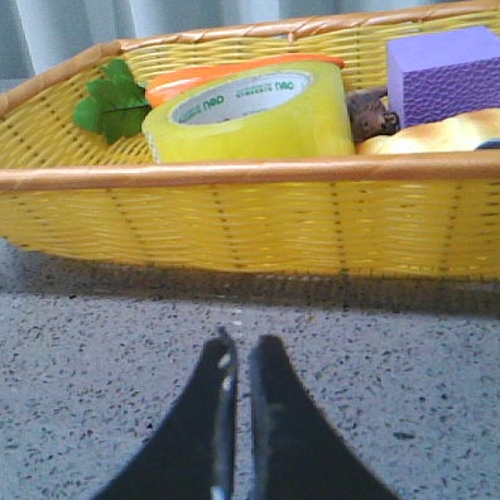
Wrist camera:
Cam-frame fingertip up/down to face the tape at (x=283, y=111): up
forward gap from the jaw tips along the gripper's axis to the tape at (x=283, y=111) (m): 0.202
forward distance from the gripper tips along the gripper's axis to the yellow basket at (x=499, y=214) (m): 0.107
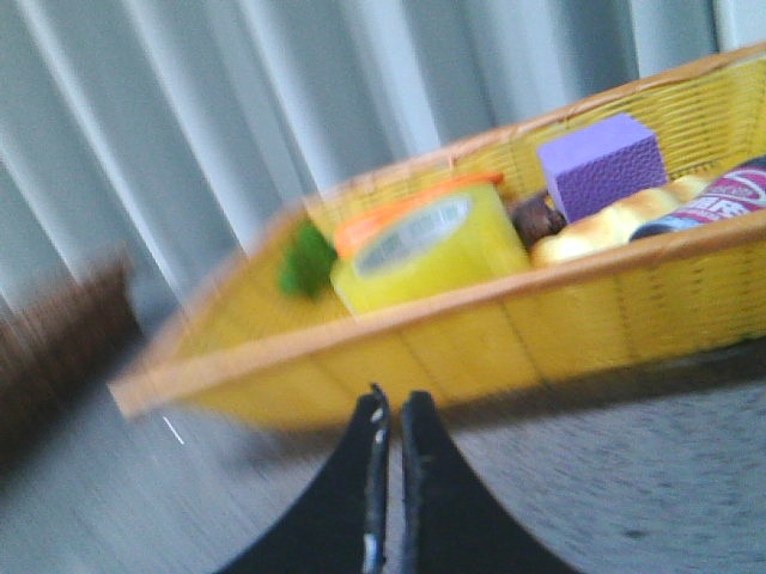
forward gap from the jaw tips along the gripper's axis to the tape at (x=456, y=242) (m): 0.201
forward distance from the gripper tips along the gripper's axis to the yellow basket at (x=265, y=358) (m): 0.138
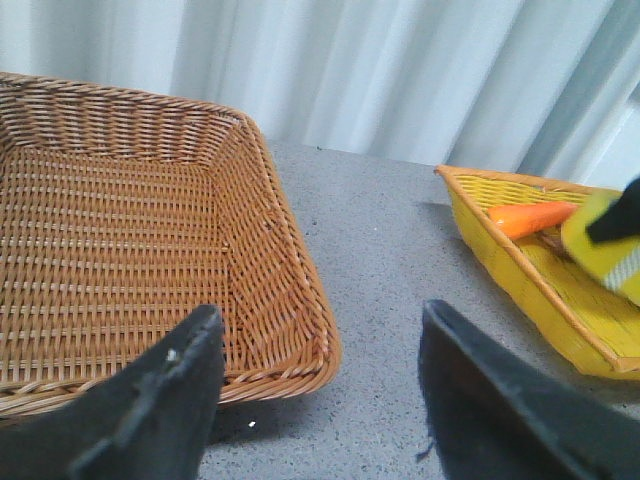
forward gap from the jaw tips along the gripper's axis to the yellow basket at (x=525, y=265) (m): 0.282
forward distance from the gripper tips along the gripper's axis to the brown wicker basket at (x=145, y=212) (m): 0.289
